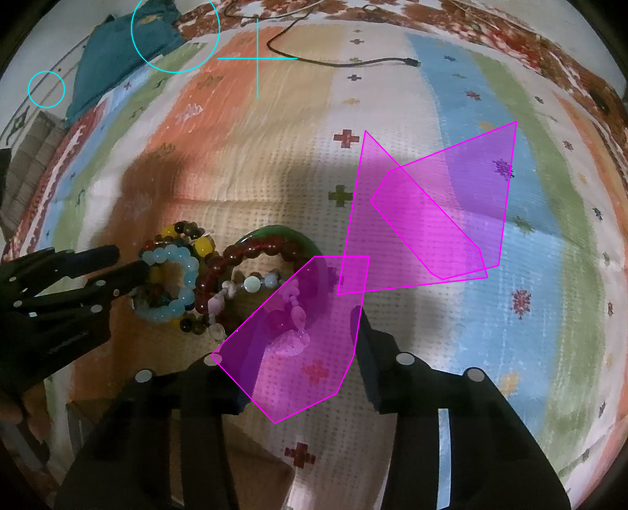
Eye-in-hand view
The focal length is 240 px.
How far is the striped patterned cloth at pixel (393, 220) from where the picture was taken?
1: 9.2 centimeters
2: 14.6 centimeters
2
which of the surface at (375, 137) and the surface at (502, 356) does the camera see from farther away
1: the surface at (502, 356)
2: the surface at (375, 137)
2
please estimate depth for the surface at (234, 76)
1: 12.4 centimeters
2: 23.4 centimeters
2
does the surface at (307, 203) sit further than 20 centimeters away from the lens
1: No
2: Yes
1
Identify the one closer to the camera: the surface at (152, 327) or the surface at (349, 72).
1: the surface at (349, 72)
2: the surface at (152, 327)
2
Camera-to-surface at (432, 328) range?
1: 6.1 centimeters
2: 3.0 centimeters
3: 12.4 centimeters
3
